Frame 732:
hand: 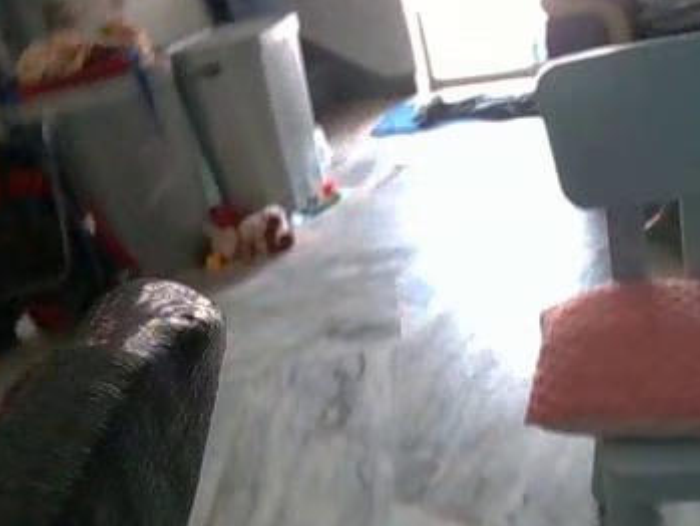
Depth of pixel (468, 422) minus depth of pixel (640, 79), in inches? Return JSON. {"answer_in": 17.7}
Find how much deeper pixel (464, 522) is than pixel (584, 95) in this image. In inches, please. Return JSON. {"answer_in": 9.0}
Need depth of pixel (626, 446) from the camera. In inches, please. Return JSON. {"answer_in": 31.4}
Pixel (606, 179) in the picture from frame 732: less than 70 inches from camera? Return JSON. {"answer": true}
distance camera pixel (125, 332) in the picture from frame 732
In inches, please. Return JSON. {"answer_in": 3.5}
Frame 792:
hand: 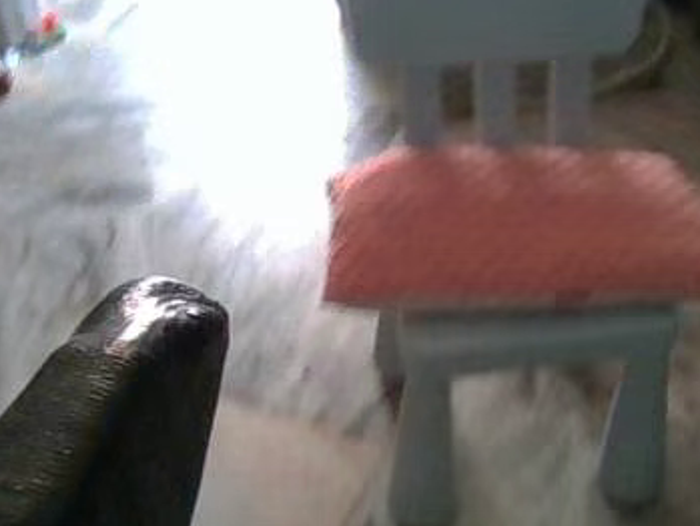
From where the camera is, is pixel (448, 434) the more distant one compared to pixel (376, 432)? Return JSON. {"answer": false}
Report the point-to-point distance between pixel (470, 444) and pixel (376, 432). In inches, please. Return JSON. {"answer_in": 4.8}
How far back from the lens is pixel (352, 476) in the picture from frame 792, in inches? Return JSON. {"answer_in": 39.6}
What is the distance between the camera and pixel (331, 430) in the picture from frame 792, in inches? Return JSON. {"answer_in": 41.9}
